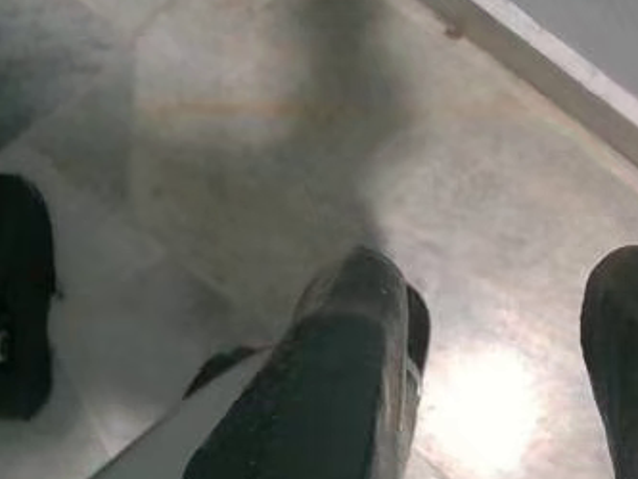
If I'm looking through this camera, how far away is the point at (6, 117)?
1. 106 cm
2. 66 cm
2
If I'm looking through this camera, how far away is the point at (135, 50)?
1. 65 cm
2. 46 cm
1
If I'm looking through this camera, how far away is the point at (33, 219)?
1. 66 cm
2. 144 cm
3. 313 cm
4. 682 cm
1
If I'm looking through this camera, how far away is the point at (470, 156)?
1. 61 cm
2. 109 cm
1
If I'm looking through this camera, how far away is the point at (278, 196)?
1. 132 cm
2. 92 cm
3. 64 cm
4. 44 cm
3
If I'm looking through this camera, how far away is the point at (182, 50)?
1. 64 cm
2. 41 cm
1
Camera-to-point at (456, 393) range?
1. 62 cm
2. 30 cm
3. 129 cm
1
If I drew a straight line from the point at (278, 196) to the point at (456, 393), how long would it be?
1. 35 cm
2. 21 cm
2
